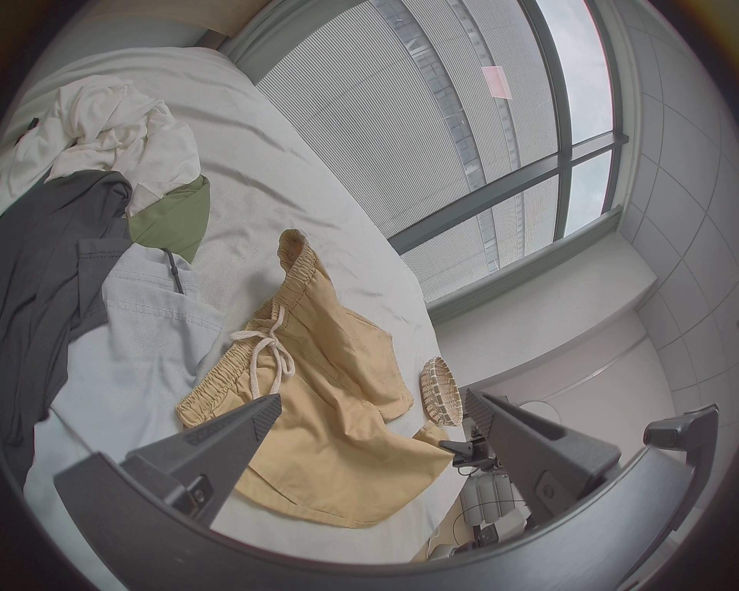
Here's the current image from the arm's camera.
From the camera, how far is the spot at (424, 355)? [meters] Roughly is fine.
I'd estimate 0.87 meters.

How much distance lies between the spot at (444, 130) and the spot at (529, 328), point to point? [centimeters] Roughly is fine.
Just about 186 centimeters.

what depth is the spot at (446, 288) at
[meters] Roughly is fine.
1.98 meters or so.

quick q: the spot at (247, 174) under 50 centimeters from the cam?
Yes

